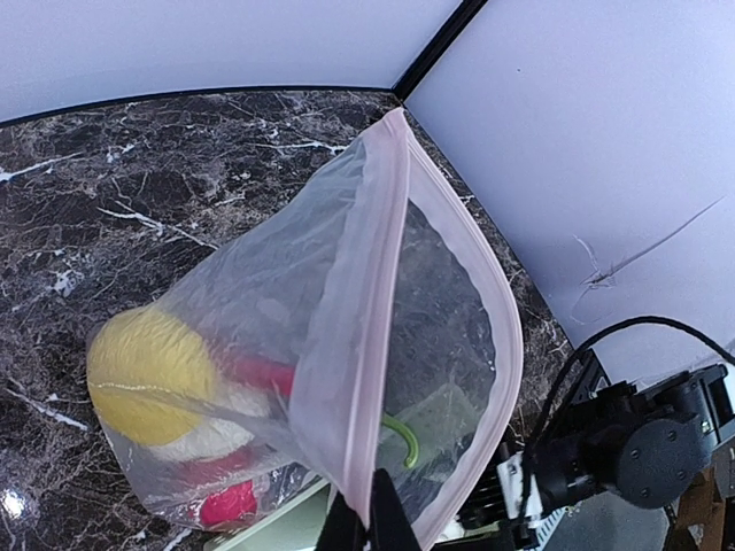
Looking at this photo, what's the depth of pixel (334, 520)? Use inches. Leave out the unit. 2.7
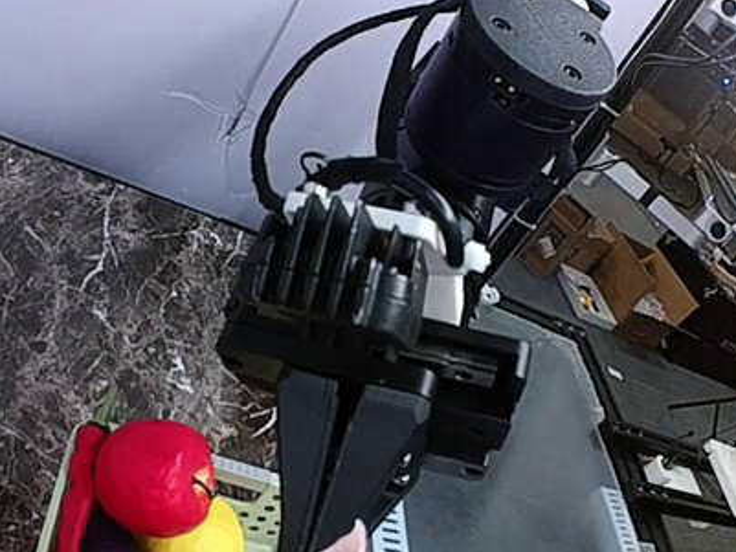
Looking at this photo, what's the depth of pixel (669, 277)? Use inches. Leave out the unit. 134.2
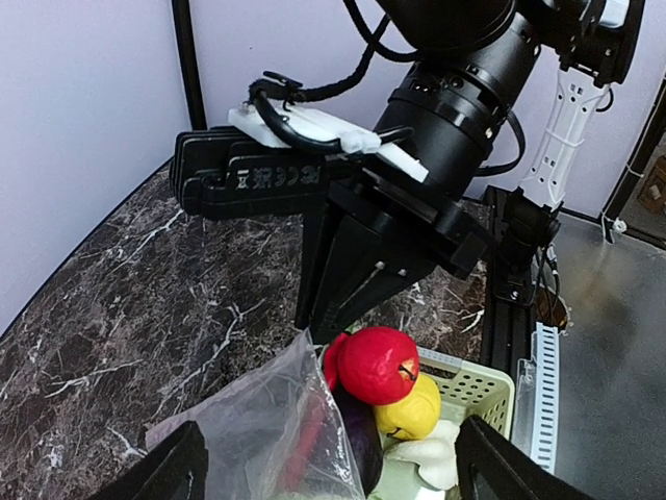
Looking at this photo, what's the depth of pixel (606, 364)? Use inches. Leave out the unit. 16.1
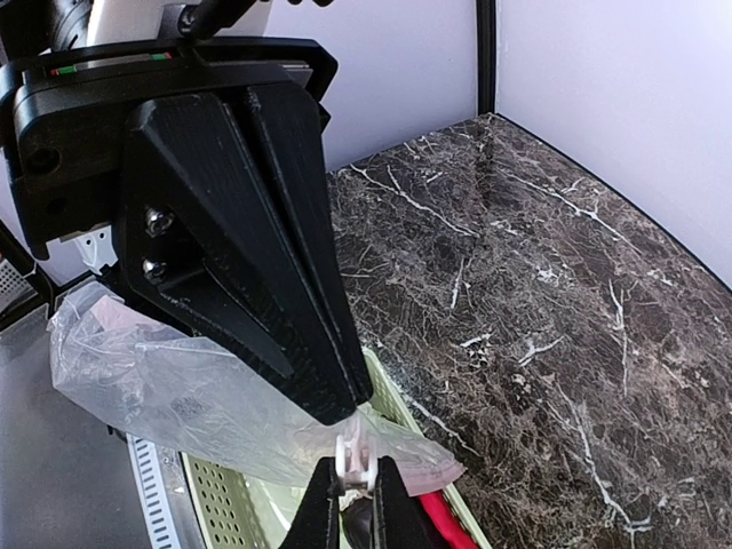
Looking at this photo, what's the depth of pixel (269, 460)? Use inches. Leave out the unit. 5.5
